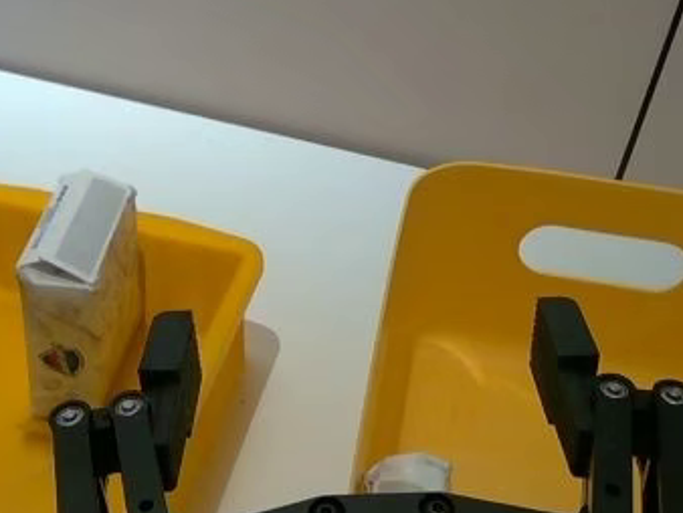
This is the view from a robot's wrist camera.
Would you say the point at (421, 170) is behind the point at (558, 392), depth-wise, from the camera's view? yes
Depth to the point at (362, 156), please. Report lengths in centimetres. Reply in plain English. 55.9 cm.
What's the z-distance of the point at (663, 320) from the camera? Report lengths in centimetres. Reply in plain English. The point at (663, 320) sits about 41.0 cm away.
How far back is the point at (65, 312) relative to the point at (104, 437), as seen by the camera? Report lengths in centimetres. Reply in plain English. 17.1 cm, approximately.
i need the depth for the point at (675, 322)
Report lengths in centimetres. Reply in plain English. I'd estimate 41.0 cm.
